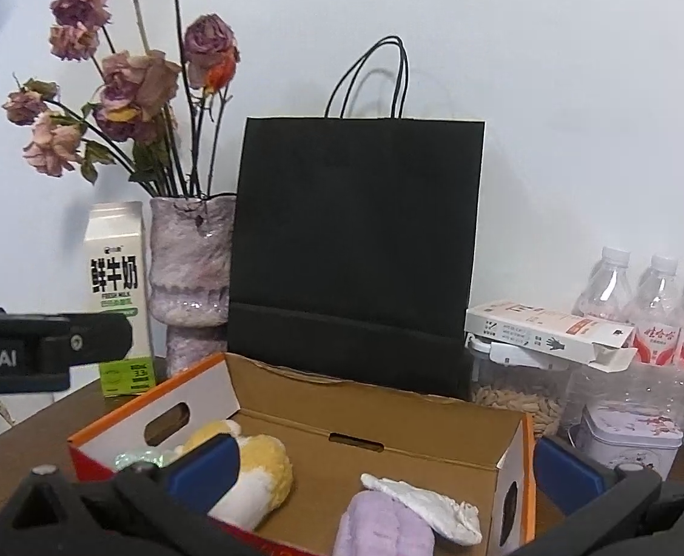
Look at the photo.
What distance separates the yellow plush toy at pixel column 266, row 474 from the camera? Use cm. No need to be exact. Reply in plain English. From the lens, the yellow plush toy at pixel column 266, row 474 is about 30 cm away.
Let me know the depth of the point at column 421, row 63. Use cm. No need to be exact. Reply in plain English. The point at column 421, row 63 is at a depth of 49 cm.
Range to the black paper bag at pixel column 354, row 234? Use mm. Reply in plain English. From the viewpoint of this photo, the black paper bag at pixel column 354, row 234 is 430 mm away.
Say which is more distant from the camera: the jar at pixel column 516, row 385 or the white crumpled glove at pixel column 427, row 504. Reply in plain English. Seen from the camera, of the jar at pixel column 516, row 385 and the white crumpled glove at pixel column 427, row 504 the further one is the jar.
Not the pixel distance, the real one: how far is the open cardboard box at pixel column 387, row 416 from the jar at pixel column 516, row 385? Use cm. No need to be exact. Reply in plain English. The segment joining the open cardboard box at pixel column 387, row 416 and the jar at pixel column 516, row 385 has a length of 13 cm.
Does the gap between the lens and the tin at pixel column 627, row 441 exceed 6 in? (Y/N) Y
